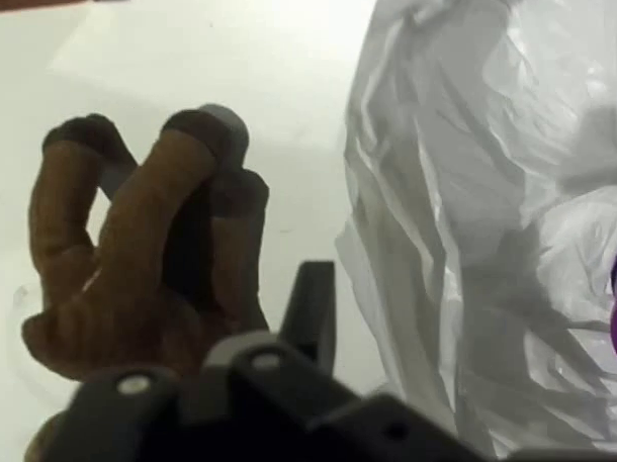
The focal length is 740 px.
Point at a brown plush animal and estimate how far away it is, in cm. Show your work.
Location: (116, 318)
Opposite edges: (31, 243), (259, 247)
Size in pixels = √((259 - 31)² + (247 - 243)²) = 228 px
True size ≈ 10.0 cm
Depth = focal length · true size / size in pixels = 740 · 10.0 / 228 = 32.5 cm
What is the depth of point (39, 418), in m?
0.440
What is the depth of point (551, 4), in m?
0.298
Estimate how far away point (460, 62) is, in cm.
31.0
